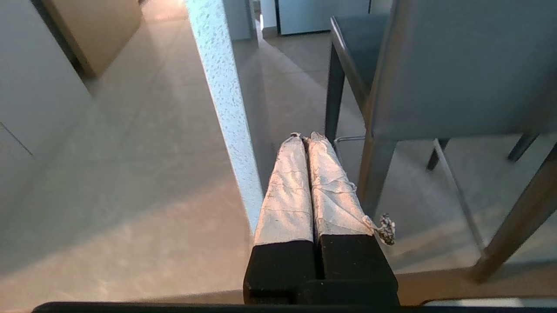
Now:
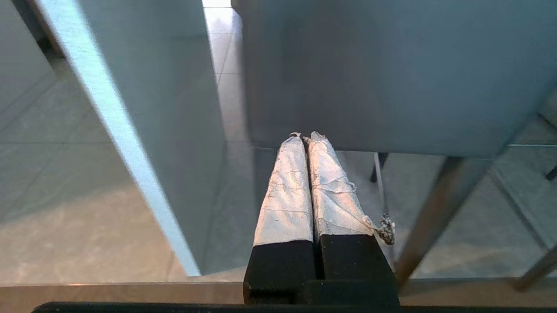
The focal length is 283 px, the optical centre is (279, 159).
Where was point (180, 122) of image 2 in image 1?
[262, 126]
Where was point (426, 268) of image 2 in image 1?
hidden
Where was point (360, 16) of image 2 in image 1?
out of view
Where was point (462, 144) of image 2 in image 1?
out of view
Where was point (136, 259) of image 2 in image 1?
[212, 269]
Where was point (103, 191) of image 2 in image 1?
[163, 204]
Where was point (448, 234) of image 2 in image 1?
hidden
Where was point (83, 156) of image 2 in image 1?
[135, 171]
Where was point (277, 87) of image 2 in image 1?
[430, 78]
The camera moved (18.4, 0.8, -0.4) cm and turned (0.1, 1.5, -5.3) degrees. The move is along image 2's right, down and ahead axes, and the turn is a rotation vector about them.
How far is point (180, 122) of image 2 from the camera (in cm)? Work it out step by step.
In image 1: (262, 126)
Lens distortion: small
Without the rotation = (262, 126) rotated by (-0.1, -1.5, 5.3) degrees = (258, 125)
Shift in x = 258 - 180 = 78 px
Pixels from centre = 258 - 279 = -21 px
Depth = (focal length * move right - pixels from centre * move ahead) / shift = (283 * 18.4 - (-21) * (-0.4)) / 78 = (5207.2 - 8.4) / 78 = 5198.8 / 78 = 66.7 cm
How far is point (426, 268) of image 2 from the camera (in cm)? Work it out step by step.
In image 1: hidden, so can't triangulate
Estimated depth ~ 86.7 cm
